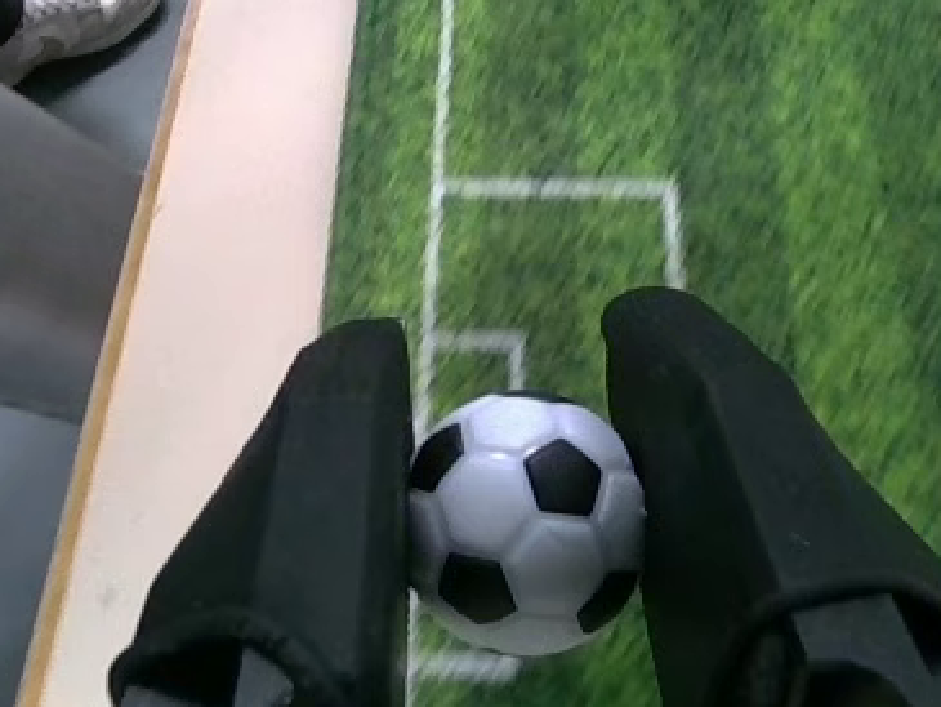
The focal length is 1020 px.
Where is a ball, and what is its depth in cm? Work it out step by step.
Pixel: (524, 519)
Edge pixels: (527, 393), (527, 656)
Apparent size = 656 - 393 = 263 px
Actual size ≈ 2.1 cm
Depth = focal length · actual size / apparent size = 1020 · 2.1 / 263 = 8.1 cm
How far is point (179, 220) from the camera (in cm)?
14.8
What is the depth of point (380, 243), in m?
0.139
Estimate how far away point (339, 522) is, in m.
0.065
